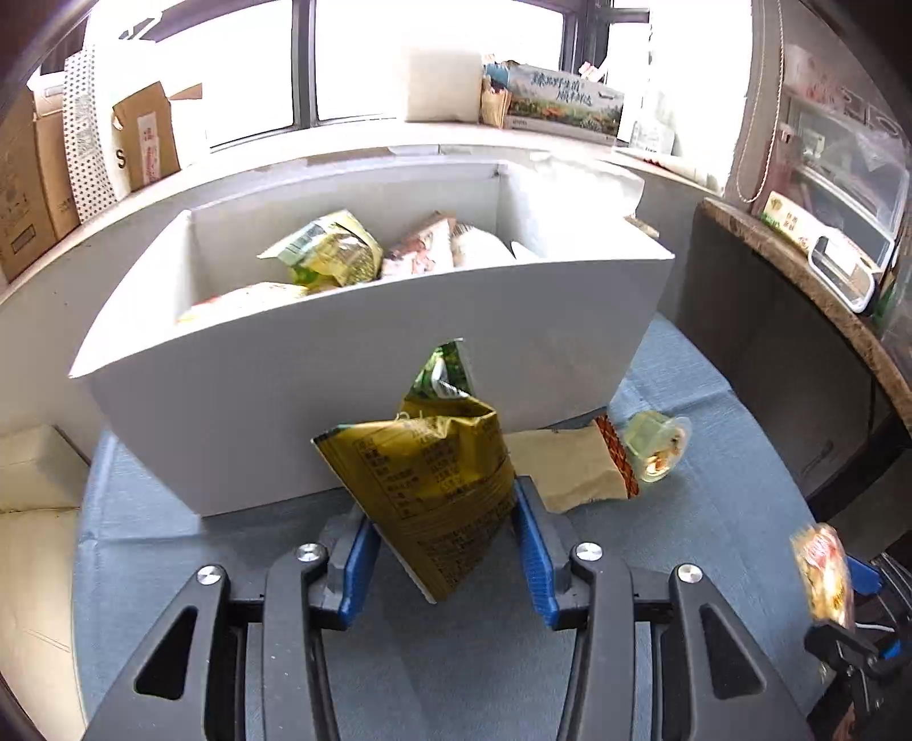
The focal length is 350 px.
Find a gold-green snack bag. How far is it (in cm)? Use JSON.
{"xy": [433, 484], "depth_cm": 9.0}
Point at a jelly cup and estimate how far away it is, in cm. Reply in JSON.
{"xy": [655, 444], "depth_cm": 18.4}
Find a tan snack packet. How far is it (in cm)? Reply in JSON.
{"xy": [575, 467], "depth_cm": 18.7}
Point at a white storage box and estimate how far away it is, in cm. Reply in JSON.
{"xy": [353, 365], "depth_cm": 12.7}
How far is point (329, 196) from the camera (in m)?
0.243
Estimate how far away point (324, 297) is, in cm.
10.2
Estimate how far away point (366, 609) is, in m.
0.143
